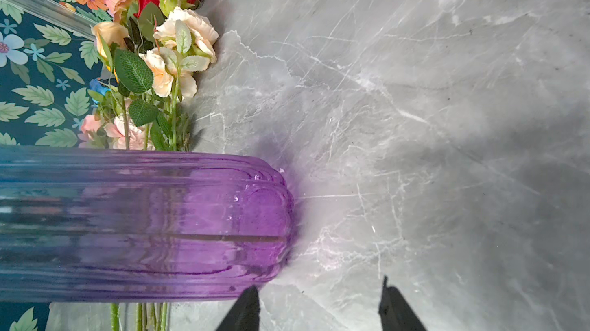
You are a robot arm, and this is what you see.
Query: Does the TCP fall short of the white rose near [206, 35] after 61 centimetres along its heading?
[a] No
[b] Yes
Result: a
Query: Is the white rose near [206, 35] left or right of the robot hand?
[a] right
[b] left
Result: b
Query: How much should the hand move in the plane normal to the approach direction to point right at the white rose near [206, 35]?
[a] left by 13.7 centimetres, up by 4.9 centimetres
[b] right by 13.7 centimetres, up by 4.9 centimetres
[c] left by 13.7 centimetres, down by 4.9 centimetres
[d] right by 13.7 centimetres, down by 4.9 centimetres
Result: a
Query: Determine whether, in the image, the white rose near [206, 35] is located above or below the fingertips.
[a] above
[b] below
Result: a
